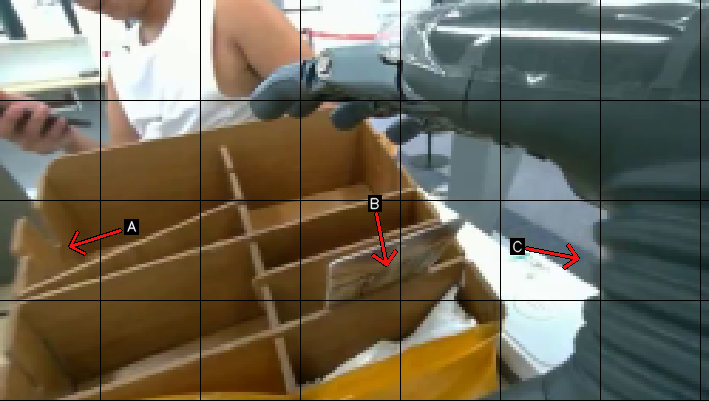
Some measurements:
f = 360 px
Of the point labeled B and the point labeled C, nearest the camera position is the point labeled B.
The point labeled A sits 0.208 metres from the camera.
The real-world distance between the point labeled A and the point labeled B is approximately 0.190 metres.
